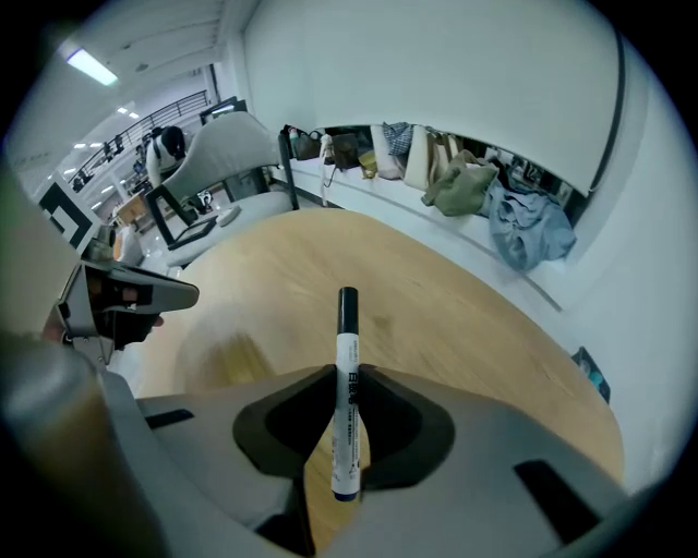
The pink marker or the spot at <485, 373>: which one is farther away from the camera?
pink marker not found

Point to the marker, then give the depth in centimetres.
<345, 381>, 10.1 centimeters

